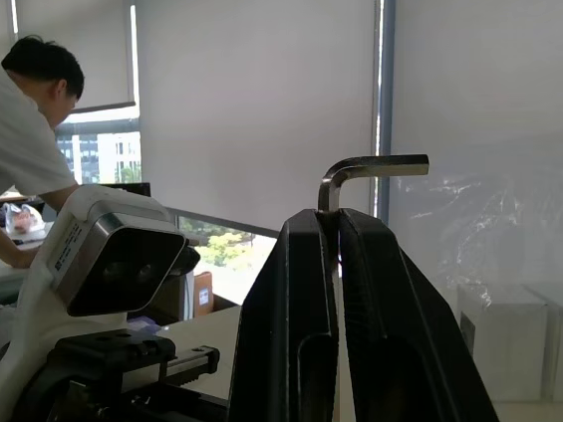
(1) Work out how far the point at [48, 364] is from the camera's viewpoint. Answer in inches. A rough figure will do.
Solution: 5in
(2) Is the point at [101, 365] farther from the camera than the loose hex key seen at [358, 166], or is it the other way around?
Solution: The point at [101, 365]
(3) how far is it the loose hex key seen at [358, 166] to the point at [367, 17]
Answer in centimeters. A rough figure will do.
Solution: 83cm
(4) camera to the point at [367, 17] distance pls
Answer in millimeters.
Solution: 812mm
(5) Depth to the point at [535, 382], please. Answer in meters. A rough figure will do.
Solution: 0.46m
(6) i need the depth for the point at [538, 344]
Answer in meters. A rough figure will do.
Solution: 0.46m
